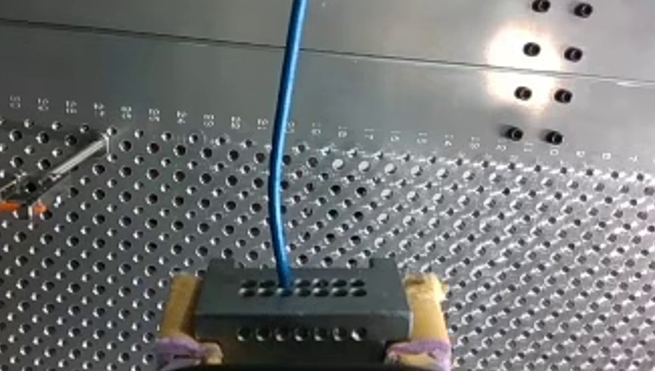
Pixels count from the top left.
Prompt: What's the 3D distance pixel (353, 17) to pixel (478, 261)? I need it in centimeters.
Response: About 21.1 cm.

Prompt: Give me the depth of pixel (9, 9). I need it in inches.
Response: Its depth is about 15.9 in.

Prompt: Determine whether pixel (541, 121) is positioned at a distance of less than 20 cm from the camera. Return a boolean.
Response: False

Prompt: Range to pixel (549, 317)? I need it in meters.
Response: The depth is 0.500 m.

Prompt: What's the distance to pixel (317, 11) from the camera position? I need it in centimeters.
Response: The camera is 42.2 cm from pixel (317, 11).

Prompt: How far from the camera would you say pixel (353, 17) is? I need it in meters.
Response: About 0.425 m.

